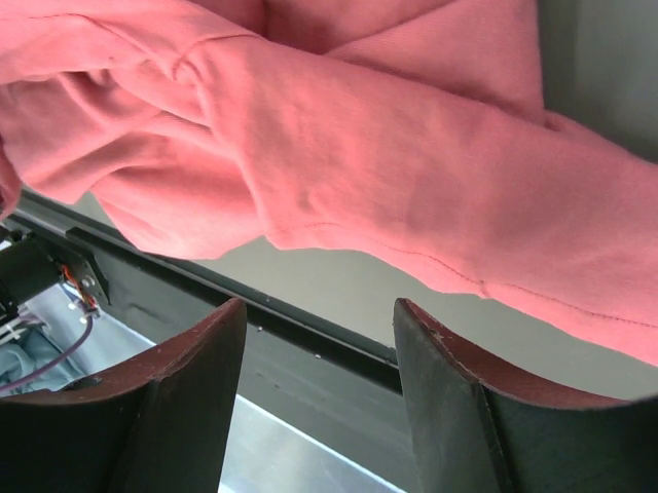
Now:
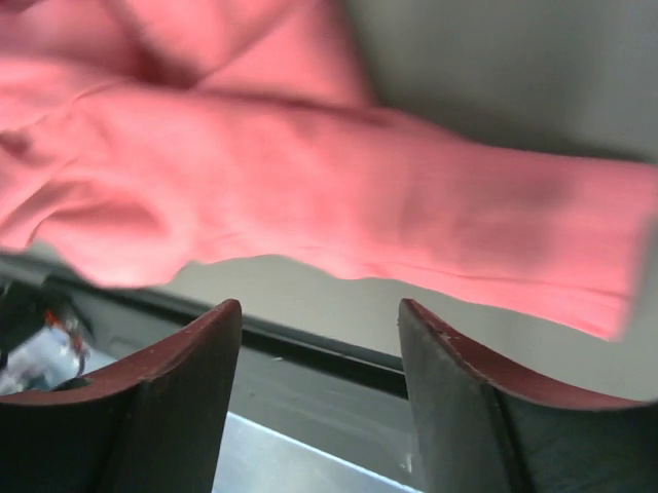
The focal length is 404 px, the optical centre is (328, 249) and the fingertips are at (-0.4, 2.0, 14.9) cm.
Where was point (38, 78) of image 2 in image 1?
[150, 13]
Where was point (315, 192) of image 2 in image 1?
[444, 195]
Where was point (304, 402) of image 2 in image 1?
[335, 404]
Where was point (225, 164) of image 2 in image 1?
[347, 147]
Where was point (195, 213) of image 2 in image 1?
[290, 194]
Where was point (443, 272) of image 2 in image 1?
[564, 304]
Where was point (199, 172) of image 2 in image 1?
[314, 150]
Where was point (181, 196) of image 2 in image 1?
[281, 174]
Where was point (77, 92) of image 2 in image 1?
[200, 36]
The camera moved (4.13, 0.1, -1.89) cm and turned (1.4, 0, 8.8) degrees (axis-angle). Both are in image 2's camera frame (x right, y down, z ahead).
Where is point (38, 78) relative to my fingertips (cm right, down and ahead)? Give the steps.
Match in image 1: (150, 13)
Lens distortion: small
Without the rotation = (150, 13) rotated by (-1.4, 0, -8.8) degrees = (119, 55)
Parallax in x = 119 − 38 = 81 px
Pixels from centre = 119 − 328 = -209 px
Depth = (focal length × move right − pixels from centre × move ahead) / parallax = (404 × 4.13 − (-209) × (-1.89)) / 81 = (1668.52 − 395.01) / 81 = 1273.51 / 81 = 15.7 cm
Right of the camera ≈ -11.4 cm
Down from the camera ≈ -6.8 cm
Offset = (right, down, depth) − fingertips = (-11.4, -6.8, 15.7) − (-0.4, 2.0, 14.9) = (-11.0, -8.8, 0.8) cm
Between the fingers? no
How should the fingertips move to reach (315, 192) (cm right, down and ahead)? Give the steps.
Match in image 1: (444, 195)
Lens distortion: small
Without the rotation = (444, 195) rotated by (-1.4, 0, -8.8) degrees = (435, 188)
Parallax in x = 435 − 315 = 120 px
Pixels from centre = 435 − 328 = 107 px
Depth = (focal length × move right − pixels from centre × move ahead) / parallax = (404 × 4.13 − 107 × (-1.89)) / 120 = (1668.52 − (-202.23)) / 120 = 1870.75 / 120 = 15.6 cm
Right of the camera = (x − centre x) × depth / focal length = (315 − 328) × 15.6 / 404 = -0.5 cm
Down from the camera = (y − centre y) × depth / focal length = (192 − 249) × 15.6 / 404 = -2.2 cm
Offset = (right, down, depth) − fingertips = (-0.5, -2.2, 15.6) − (-0.4, 2.0, 14.9) = (-0.1, -4.2, 0.7) cm
Between the fingers? no
